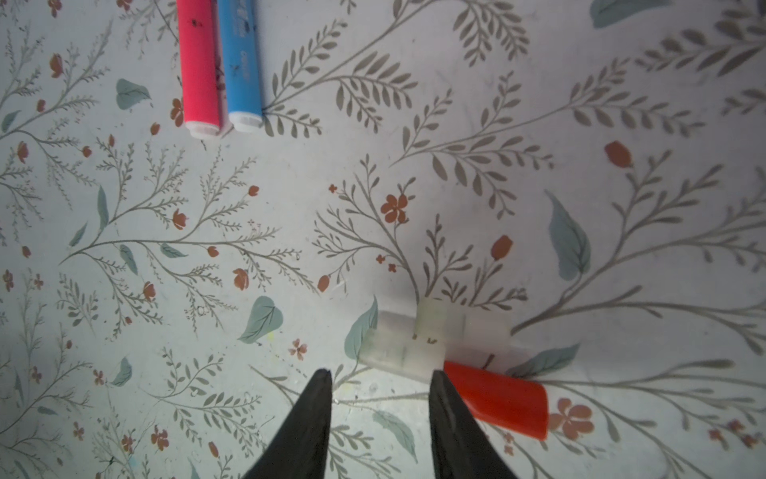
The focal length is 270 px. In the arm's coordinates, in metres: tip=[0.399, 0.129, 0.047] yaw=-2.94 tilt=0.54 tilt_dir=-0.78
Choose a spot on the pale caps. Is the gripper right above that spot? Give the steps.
Pale caps: at (408, 344)
Spot straight below the gripper: (399, 346)
Offset right in the picture: about 0.003 m
Offset up in the picture: about 0.001 m
Picture right, in the arm's axes = (cos(yaw), sin(yaw)) = (cos(-2.94), sin(-2.94)) = (-0.980, -0.200)
Picture up, in the arm's axes = (-sin(yaw), cos(yaw)) = (0.200, -0.980)
Move = offset right * picture right + offset up * picture up = 0.003 * (-0.980, -0.200) + 0.001 * (0.200, -0.980) = (-0.003, -0.002) m
Goal = tip + move = (0.399, 0.129) + (-0.003, -0.002) = (0.396, 0.127) m
Length of the move = sqrt((-0.003)^2 + (-0.002)^2) = 0.004 m
Lined up (within 0.02 m)? 0.004 < 0.02, so yes
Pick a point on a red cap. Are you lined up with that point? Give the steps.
Red cap: at (504, 400)
Spot straight below the gripper: (399, 346)
Offset right in the picture: about 0.043 m
Offset up in the picture: about -0.009 m
Picture right, in the arm's axes = (cos(yaw), sin(yaw)) = (cos(-2.94), sin(-2.94)) = (-0.980, -0.200)
Picture up, in the arm's axes = (-sin(yaw), cos(yaw)) = (0.200, -0.980)
Move = offset right * picture right + offset up * picture up = 0.043 * (-0.980, -0.200) + (-0.009) * (0.200, -0.980) = (-0.044, 0.000) m
Goal = tip + move = (0.399, 0.129) + (-0.044, 0.000) = (0.355, 0.129) m
Length of the move = sqrt((-0.044)^2 + 0.000^2) = 0.044 m
Lined up (within 0.02 m)? 0.044 >= 0.02, so no
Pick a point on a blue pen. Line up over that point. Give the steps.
Blue pen: at (240, 62)
Spot straight below the gripper: (399, 346)
Offset right in the picture: about -0.075 m
Offset up in the picture: about 0.128 m
Picture right, in the arm's axes = (cos(yaw), sin(yaw)) = (cos(-2.94), sin(-2.94)) = (-0.980, -0.200)
Picture up, in the arm's axes = (-sin(yaw), cos(yaw)) = (0.200, -0.980)
Move = offset right * picture right + offset up * picture up = -0.075 * (-0.980, -0.200) + 0.128 * (0.200, -0.980) = (0.099, -0.110) m
Goal = tip + move = (0.399, 0.129) + (0.099, -0.110) = (0.498, 0.019) m
Length of the move = sqrt(0.099^2 + (-0.110)^2) = 0.148 m
Already lined up (within 0.02 m)? 0.148 >= 0.02, so no
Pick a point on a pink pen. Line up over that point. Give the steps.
Pink pen: at (198, 62)
Spot straight below the gripper: (399, 346)
Offset right in the picture: about -0.103 m
Offset up in the picture: about 0.133 m
Picture right, in the arm's axes = (cos(yaw), sin(yaw)) = (cos(-2.94), sin(-2.94)) = (-0.980, -0.200)
Picture up, in the arm's axes = (-sin(yaw), cos(yaw)) = (0.200, -0.980)
Move = offset right * picture right + offset up * picture up = -0.103 * (-0.980, -0.200) + 0.133 * (0.200, -0.980) = (0.128, -0.110) m
Goal = tip + move = (0.399, 0.129) + (0.128, -0.110) = (0.527, 0.019) m
Length of the move = sqrt(0.128^2 + (-0.110)^2) = 0.169 m
Already lined up (within 0.02 m)? 0.169 >= 0.02, so no
